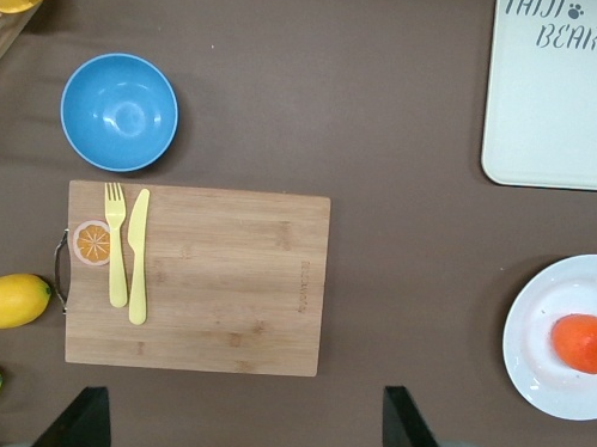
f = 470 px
[request] You're trying to reach the wooden cutting board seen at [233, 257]. Move left or right?
[reply] Left.
[request] tcp to the wooden cutting board along the approach axis, how far
[reply] 16.7 inches.
